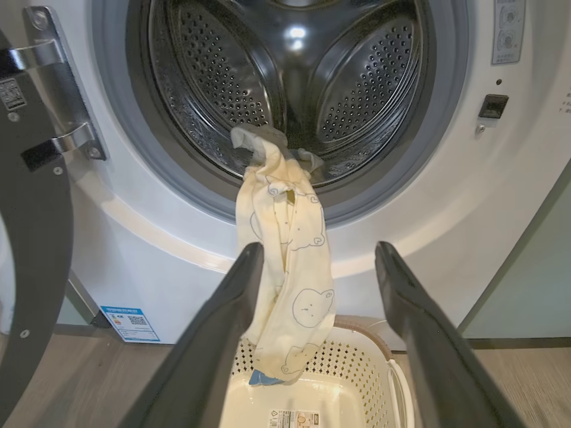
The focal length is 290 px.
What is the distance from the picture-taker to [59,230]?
30.2cm

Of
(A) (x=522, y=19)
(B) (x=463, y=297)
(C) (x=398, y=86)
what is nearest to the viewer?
(A) (x=522, y=19)

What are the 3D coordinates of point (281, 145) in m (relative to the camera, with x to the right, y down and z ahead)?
(-0.006, -0.096, 0.412)

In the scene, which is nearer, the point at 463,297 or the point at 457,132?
the point at 457,132

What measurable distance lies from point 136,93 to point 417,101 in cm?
27.6

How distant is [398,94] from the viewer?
30.2cm

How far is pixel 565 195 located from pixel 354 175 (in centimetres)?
24.2

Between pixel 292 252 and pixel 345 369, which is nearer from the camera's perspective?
pixel 292 252

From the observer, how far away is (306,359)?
48.4 cm

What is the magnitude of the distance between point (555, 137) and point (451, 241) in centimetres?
15.6

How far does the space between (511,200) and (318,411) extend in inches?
17.61

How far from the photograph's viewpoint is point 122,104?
29.1cm

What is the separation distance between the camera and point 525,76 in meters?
0.228

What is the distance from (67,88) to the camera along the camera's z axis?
28.2 centimetres

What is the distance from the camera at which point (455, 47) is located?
222 mm

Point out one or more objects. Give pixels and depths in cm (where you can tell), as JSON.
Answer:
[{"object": "steel drum", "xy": [297, 72]}, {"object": "hanging garment", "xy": [289, 286], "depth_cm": 38.0}]

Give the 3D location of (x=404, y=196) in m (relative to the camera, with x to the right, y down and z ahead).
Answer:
(0.140, -0.020, 0.328)

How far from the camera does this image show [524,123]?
245 millimetres
